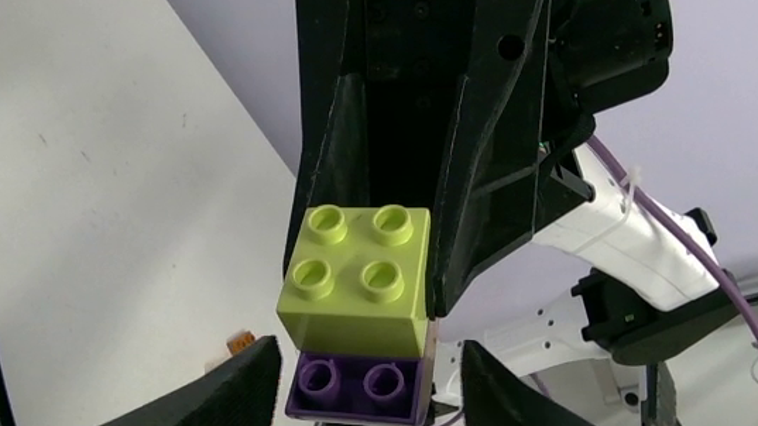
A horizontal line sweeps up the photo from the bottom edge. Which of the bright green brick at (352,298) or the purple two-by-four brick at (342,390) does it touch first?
The purple two-by-four brick.

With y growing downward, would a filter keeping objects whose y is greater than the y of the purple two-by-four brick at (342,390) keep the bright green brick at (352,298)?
No.

